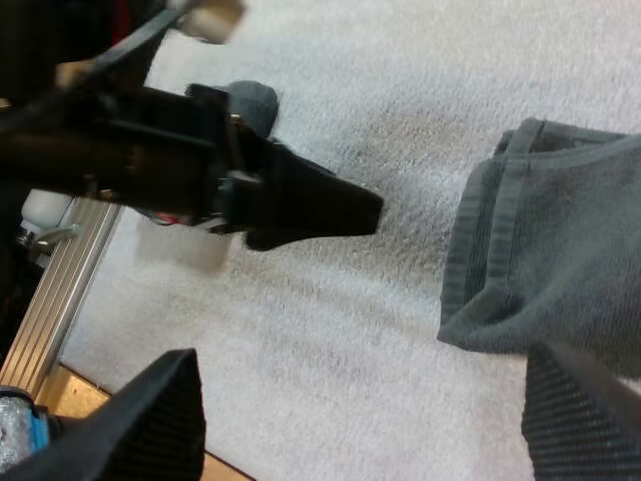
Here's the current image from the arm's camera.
Work out how far the spot at pixel 615,266 is from the spot at pixel 414,191. (Unit: cm)

15.8 cm

Depth reading at the spot at pixel 615,266, in cm?

36.5 cm

What distance is the spot at pixel 79,148 from the camera at, in cm?

27.5 cm

Is the spot at pixel 423,305 out past 30 cm from the camera? (yes/no)

yes

I need the depth offset of the spot at pixel 194,290 relative to the spot at pixel 414,191, please. (Unit: cm)

11.0 cm

whats closer to the camera the spot at pixel 199,70 or the spot at pixel 582,88

the spot at pixel 582,88

What's the straight distance from the spot at pixel 199,70 over to the spot at pixel 79,148, in cm?

46.4 cm

